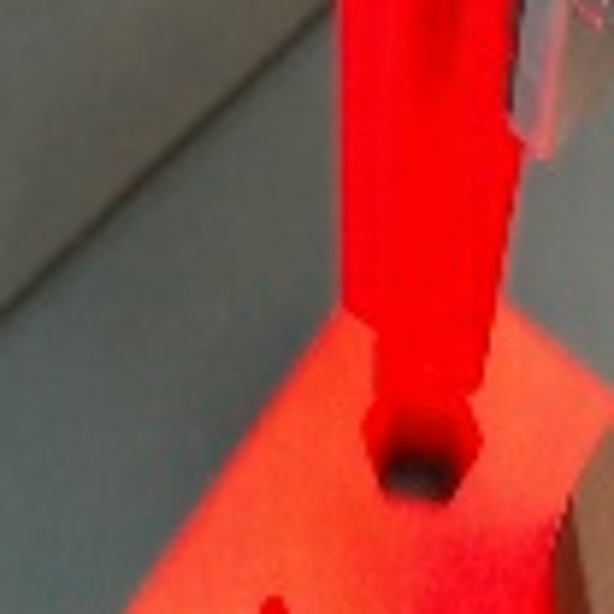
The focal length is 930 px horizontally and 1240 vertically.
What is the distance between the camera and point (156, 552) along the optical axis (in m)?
0.329

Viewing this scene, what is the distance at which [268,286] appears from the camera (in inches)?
14.38

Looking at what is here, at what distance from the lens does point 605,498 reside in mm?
218

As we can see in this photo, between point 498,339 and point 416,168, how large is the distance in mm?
144

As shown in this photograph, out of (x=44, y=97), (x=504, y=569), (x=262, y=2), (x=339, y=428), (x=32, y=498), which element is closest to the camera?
(x=504, y=569)

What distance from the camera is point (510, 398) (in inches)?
11.17

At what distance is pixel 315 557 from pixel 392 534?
22 millimetres

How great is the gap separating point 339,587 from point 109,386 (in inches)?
4.92

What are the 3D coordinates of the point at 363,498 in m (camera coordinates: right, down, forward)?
(0.017, 0.042, 0.276)

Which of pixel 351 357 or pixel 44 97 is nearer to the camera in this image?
pixel 351 357

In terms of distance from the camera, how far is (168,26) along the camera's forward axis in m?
0.382

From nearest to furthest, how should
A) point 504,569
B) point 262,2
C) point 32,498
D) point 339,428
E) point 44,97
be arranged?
point 504,569
point 339,428
point 32,498
point 44,97
point 262,2

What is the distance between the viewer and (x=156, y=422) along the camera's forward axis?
1.140 ft

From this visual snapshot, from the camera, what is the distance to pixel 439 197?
16.3 centimetres

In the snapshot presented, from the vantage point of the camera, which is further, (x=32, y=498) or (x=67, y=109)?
(x=67, y=109)

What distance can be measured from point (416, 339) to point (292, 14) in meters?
0.240

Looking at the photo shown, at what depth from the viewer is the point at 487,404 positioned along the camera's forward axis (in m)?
0.284

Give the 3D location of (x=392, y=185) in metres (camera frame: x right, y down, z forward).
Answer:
(0.015, -0.016, 0.159)

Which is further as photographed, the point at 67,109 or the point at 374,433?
the point at 67,109

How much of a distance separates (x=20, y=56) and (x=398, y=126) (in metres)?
0.247

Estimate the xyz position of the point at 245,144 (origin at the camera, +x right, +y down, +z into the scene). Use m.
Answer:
(-0.025, -0.052, 0.392)

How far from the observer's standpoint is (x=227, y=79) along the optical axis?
1.298 feet

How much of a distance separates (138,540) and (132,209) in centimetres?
10.4
